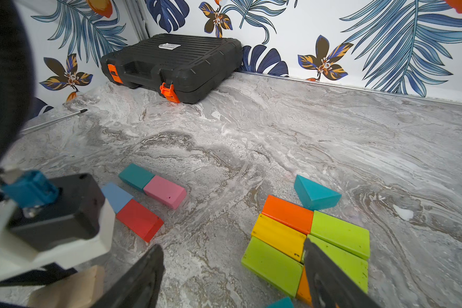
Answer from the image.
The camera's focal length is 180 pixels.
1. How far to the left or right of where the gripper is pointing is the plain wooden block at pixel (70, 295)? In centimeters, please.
I'd say 14.8 cm to the left.
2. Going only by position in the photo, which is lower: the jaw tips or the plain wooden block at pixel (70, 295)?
In the photo, the plain wooden block at pixel (70, 295) appears lower than the jaw tips.
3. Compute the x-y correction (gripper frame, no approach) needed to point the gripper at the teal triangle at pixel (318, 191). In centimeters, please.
You'd move 10.7 cm to the right and 5.5 cm down.
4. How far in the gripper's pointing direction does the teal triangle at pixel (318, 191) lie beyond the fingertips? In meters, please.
Still 0.122 m.
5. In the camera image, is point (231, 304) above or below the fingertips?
Point (231, 304) appears below the fingertips in the camera image.
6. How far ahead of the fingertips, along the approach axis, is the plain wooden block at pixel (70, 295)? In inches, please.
Close to 0.9 in.
